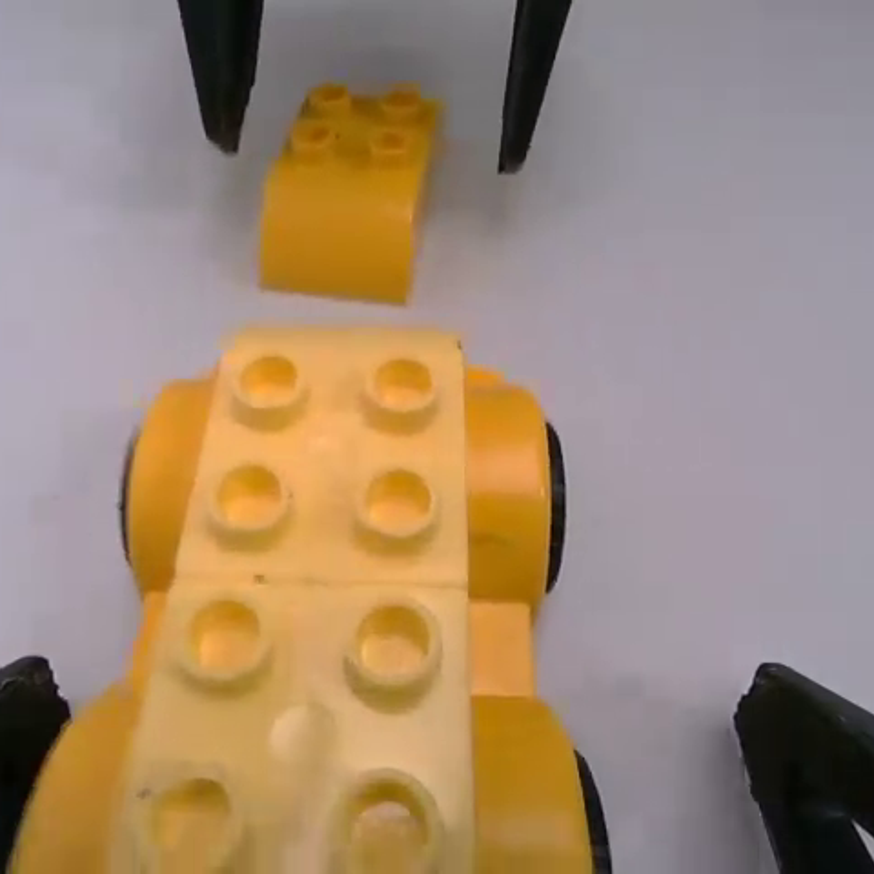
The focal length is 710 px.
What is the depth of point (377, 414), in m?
0.085
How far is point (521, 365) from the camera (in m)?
0.144
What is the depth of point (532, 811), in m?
0.065
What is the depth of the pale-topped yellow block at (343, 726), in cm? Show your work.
Physical size ~ 3.1 cm
Edge pixels: (139, 726), (470, 726)
Size in the image = 470 - 139 = 331 px
Depth = focal length * physical size / size in the image = 710 * 3.1 / 331 = 6.6 cm
